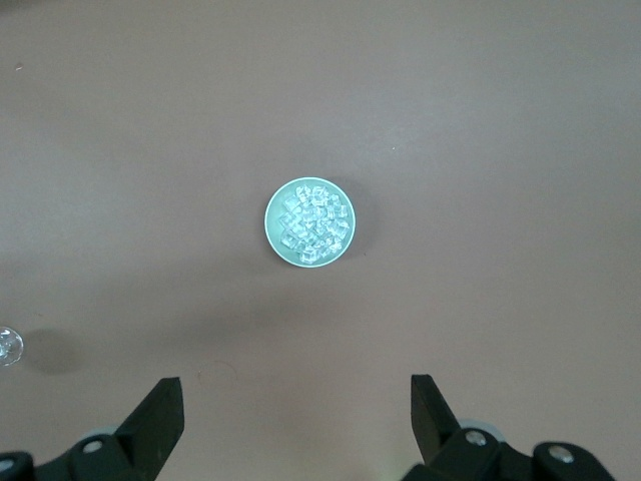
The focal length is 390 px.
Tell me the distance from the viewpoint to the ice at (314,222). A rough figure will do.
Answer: 0.59m from the camera.
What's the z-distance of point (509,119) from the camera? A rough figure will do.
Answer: Approximately 0.60m.
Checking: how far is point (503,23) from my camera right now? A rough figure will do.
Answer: Estimated at 0.58m.
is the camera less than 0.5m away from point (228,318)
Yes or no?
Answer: no
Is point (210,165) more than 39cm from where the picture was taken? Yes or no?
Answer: yes
